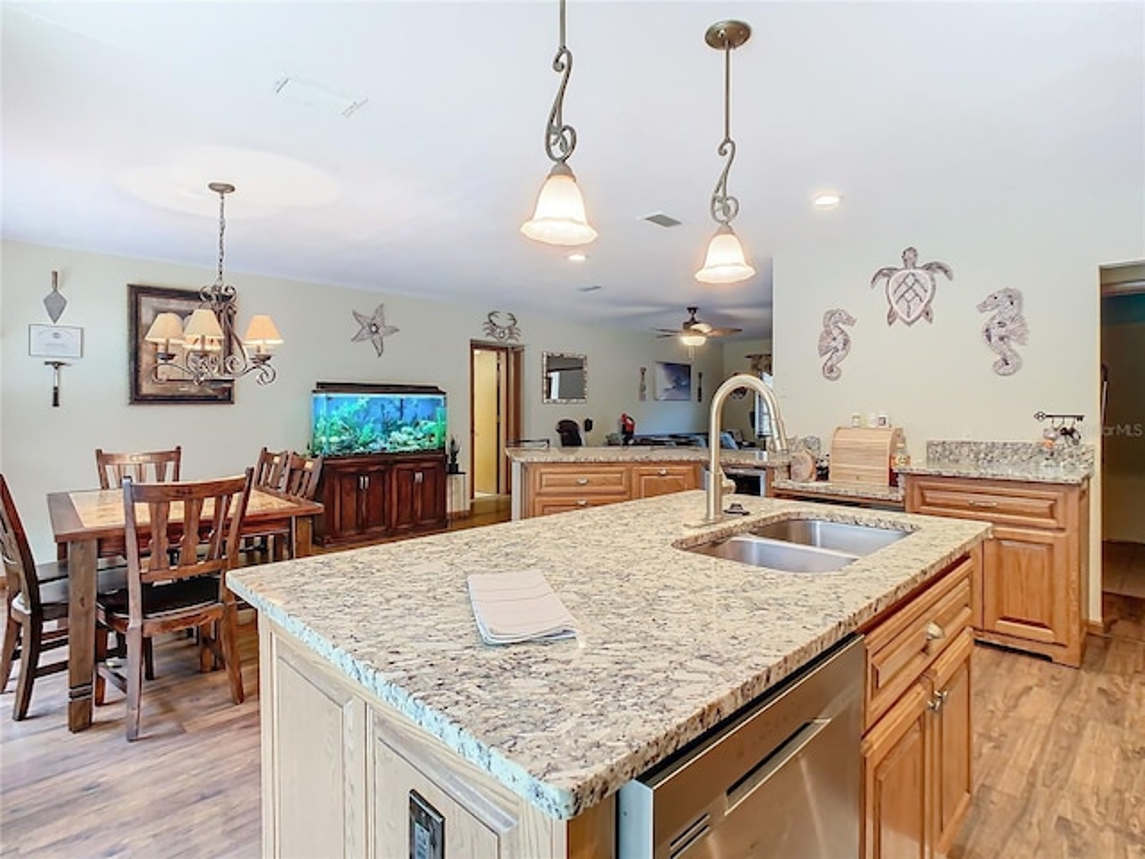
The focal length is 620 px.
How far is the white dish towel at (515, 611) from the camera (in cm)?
105.2
